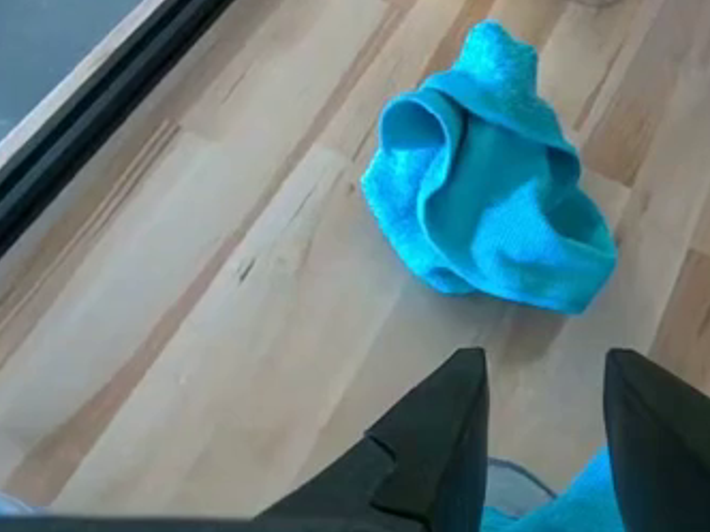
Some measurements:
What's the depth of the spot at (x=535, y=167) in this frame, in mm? 345 millimeters, roughly.
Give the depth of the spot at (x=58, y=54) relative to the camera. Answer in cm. That's 153.5 centimeters.
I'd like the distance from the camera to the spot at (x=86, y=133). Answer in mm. The spot at (x=86, y=133) sits about 404 millimeters away.
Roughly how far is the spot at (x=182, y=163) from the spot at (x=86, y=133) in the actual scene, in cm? Just about 5.0 centimeters.
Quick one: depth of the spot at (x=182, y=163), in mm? Roughly 408 millimeters.
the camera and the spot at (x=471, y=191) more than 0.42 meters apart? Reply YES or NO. NO
